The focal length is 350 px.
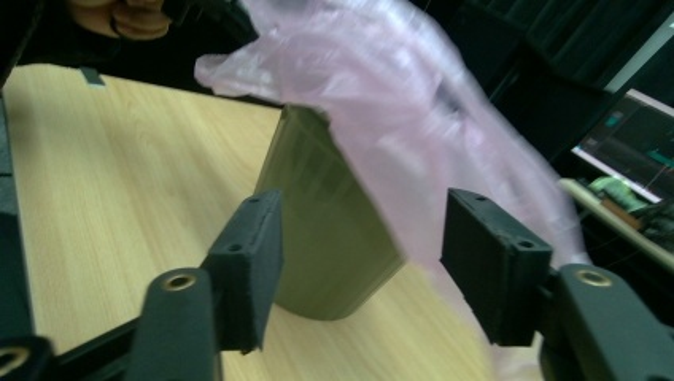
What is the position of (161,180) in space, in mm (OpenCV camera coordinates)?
(-198, -13, 391)

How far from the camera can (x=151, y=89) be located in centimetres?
53.8

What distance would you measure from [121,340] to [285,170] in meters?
0.229

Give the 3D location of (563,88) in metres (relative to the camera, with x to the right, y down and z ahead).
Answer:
(1.135, -0.517, 1.705)

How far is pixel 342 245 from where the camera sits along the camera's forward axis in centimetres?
28.5

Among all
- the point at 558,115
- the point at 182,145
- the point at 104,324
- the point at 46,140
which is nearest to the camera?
the point at 104,324

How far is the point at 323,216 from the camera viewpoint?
0.274 meters

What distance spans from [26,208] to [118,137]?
15.1cm

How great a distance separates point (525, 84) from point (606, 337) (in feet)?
7.135

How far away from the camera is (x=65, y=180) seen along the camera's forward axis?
0.327m

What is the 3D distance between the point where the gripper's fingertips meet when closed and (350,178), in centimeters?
14.0

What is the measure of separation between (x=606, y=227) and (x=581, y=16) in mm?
1116

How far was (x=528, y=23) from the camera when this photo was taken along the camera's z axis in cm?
191.7

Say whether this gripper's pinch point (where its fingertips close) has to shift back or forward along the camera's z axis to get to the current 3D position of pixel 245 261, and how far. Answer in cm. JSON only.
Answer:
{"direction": "back", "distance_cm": 4.5}

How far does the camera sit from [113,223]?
315 millimetres

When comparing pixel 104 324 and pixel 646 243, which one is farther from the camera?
pixel 646 243

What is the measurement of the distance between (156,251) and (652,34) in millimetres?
2356

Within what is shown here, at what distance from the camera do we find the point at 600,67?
1.838 m

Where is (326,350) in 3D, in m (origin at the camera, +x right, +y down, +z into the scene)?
(-0.008, 0.148, 0.321)

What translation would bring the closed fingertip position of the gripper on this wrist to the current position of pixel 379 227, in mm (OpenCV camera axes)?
(25, 20, 161)

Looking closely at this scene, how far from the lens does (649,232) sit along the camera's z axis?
4.021ft

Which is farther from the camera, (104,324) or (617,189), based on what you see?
(617,189)

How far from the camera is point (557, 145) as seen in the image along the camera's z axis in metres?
1.643

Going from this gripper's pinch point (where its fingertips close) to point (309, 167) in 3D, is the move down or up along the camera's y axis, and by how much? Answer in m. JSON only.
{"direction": "up", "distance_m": 0.027}

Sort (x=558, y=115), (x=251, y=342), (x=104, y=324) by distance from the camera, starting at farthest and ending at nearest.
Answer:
(x=558, y=115), (x=104, y=324), (x=251, y=342)

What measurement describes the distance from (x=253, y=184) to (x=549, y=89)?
184.4 cm

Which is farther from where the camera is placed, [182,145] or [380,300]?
[182,145]
